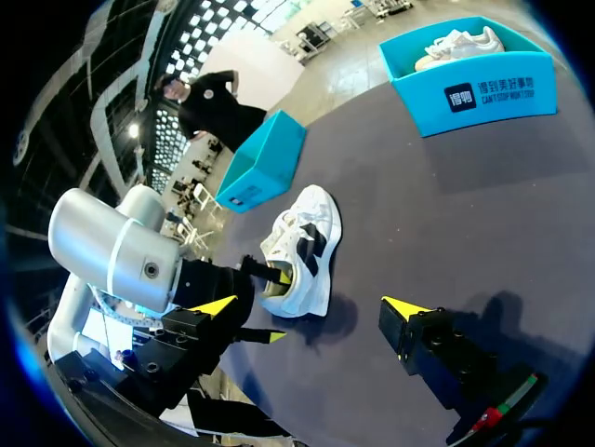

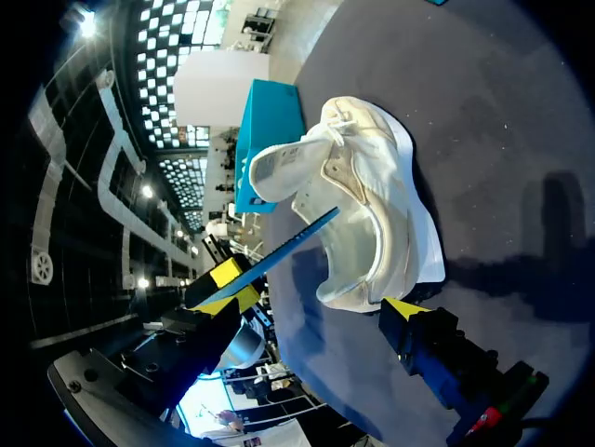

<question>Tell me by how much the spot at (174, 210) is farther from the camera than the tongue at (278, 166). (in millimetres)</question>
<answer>about 6450 millimeters</answer>
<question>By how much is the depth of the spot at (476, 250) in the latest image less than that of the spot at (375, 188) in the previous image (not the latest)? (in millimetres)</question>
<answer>239 millimeters</answer>
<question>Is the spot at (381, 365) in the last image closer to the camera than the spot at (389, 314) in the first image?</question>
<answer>no</answer>
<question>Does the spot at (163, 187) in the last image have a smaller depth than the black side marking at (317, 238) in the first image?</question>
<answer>no</answer>
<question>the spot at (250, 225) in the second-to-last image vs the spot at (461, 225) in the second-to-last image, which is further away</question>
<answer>the spot at (250, 225) in the second-to-last image</answer>
